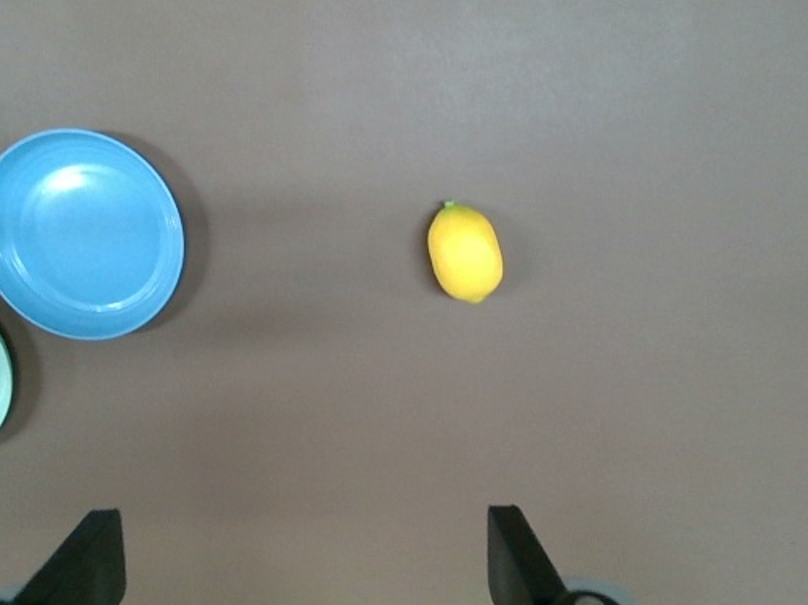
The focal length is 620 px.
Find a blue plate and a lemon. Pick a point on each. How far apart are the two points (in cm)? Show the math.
Blue plate: at (79, 231), depth ≈ 59.4 cm
Lemon: at (466, 256), depth ≈ 52.7 cm
Offset across the image ≈ 36.0 cm
Depth offset = 59.4 − 52.7 = 6.7 cm
Total distance = √(offset across the image² + depth offset²) = √(36.0² + 6.7²) = 36.6 cm
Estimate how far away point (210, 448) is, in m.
0.65
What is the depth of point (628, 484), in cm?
63.6
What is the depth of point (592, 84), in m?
0.55
